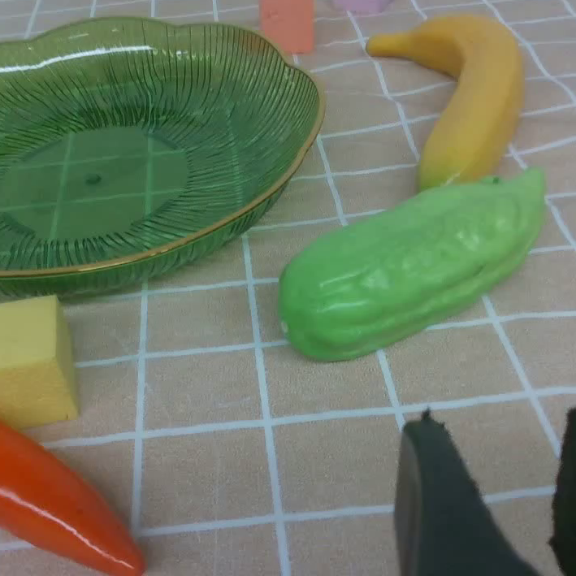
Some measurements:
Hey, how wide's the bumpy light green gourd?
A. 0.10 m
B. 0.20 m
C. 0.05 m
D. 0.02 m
C
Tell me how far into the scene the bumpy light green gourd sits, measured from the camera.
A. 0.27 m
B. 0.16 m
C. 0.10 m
A
